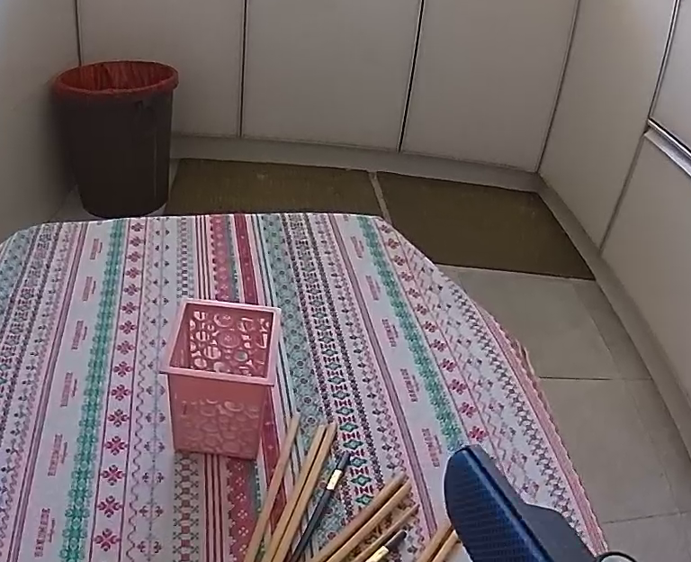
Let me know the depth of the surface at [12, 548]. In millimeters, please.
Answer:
The surface at [12, 548] lies at roughly 314 mm from the camera.
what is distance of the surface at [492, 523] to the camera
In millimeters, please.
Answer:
In camera coordinates, the surface at [492, 523] has a depth of 95 mm.
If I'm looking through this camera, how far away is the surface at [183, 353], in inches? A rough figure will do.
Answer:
From the viewpoint of this photo, the surface at [183, 353] is 16 in away.
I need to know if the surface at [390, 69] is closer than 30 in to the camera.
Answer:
no
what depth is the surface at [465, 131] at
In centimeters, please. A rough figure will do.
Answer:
The z-distance from the camera to the surface at [465, 131] is 140 cm.
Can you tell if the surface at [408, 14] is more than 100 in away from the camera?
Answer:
no
